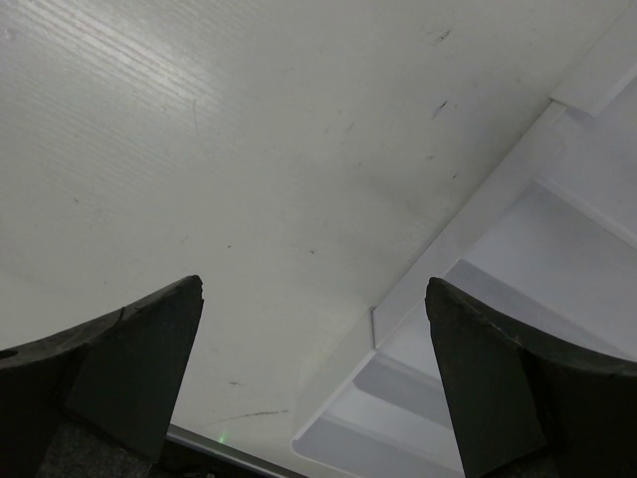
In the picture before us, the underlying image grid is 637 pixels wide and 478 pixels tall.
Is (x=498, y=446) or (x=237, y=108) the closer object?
(x=498, y=446)

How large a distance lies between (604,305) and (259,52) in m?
0.285

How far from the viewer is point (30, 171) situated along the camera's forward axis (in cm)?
25.1

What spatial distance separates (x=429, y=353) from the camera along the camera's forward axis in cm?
30.7

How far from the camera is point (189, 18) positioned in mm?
202

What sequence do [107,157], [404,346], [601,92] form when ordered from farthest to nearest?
1. [404,346]
2. [107,157]
3. [601,92]

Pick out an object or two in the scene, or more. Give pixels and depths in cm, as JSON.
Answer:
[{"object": "containers", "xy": [468, 239], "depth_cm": 22.2}]

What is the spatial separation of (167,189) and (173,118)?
0.048m

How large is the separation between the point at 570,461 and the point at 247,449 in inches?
15.46

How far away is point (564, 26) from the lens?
19.5 centimetres

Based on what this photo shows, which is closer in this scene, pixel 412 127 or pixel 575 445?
pixel 575 445

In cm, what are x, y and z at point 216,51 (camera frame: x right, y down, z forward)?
(-5.9, -10.0, 21.0)

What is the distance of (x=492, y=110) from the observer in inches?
8.54

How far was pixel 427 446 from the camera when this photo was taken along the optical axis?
1.211 feet

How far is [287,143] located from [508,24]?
0.433ft

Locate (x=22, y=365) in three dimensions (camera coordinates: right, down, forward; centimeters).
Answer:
(-5.2, 2.2, 6.6)

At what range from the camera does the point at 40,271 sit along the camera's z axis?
0.292m

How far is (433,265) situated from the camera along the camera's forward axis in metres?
0.243
